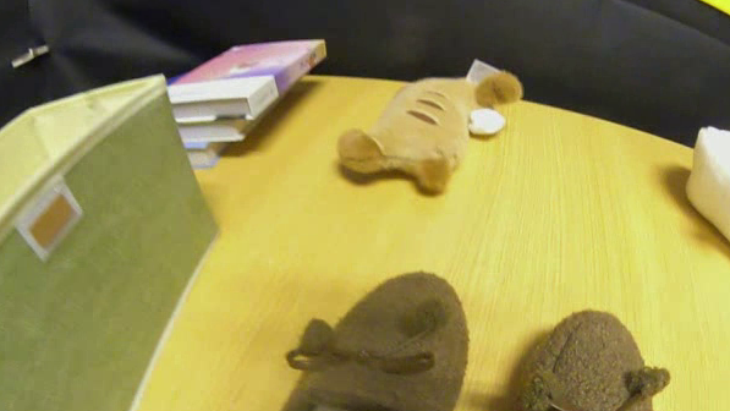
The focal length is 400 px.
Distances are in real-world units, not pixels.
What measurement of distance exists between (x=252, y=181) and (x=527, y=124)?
0.370 meters

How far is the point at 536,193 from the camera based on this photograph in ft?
1.276

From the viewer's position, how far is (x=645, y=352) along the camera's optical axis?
22.8cm

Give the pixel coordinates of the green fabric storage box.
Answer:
(50, 281)

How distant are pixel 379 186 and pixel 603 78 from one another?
503mm

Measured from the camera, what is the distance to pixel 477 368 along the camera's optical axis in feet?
0.775

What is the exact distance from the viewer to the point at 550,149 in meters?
0.464

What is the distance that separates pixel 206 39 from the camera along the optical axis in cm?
78.6

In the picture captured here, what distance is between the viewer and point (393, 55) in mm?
700

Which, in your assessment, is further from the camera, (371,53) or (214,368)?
(371,53)

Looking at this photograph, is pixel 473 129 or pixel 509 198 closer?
pixel 509 198

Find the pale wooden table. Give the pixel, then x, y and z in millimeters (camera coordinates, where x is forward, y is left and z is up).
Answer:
(558,215), at (360, -187, -5)

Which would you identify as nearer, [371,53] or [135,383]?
[135,383]

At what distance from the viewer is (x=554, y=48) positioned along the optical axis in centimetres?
58.9

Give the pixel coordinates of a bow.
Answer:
(365, 359)

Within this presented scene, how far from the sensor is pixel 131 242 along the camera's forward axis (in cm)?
24.0

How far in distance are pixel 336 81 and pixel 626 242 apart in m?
0.539

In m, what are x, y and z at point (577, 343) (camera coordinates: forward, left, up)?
(0.183, -0.116, -0.081)

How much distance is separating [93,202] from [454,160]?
32.1cm

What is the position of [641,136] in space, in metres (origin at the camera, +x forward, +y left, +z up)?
(0.512, -0.419, 0.147)
